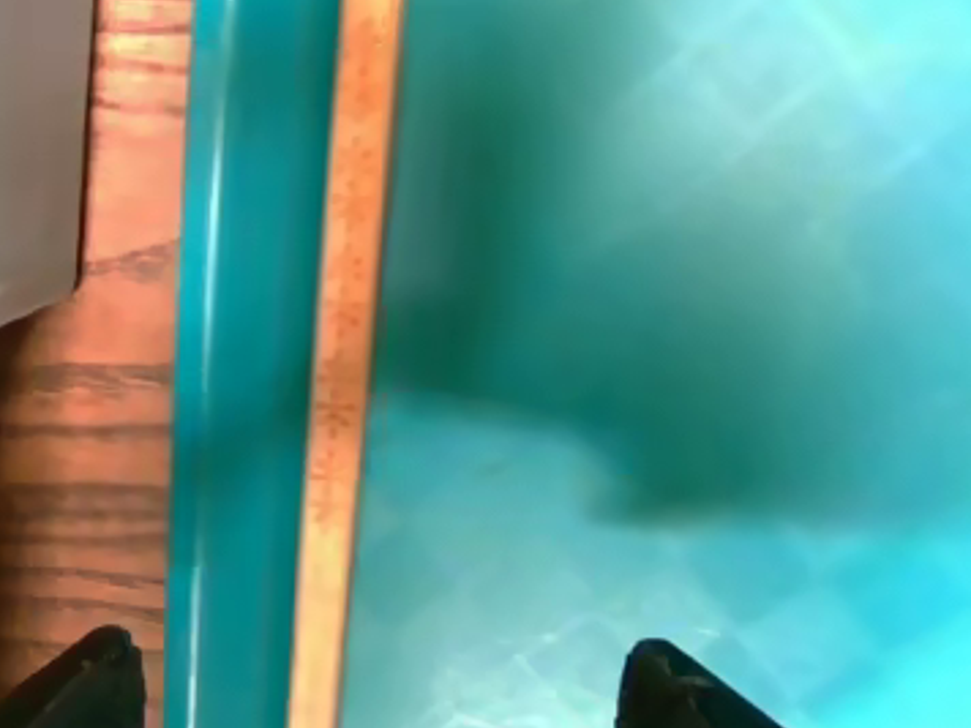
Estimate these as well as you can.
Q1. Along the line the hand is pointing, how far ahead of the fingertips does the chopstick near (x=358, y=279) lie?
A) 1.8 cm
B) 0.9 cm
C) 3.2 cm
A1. C

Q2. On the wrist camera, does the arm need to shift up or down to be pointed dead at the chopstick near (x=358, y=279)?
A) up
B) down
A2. A

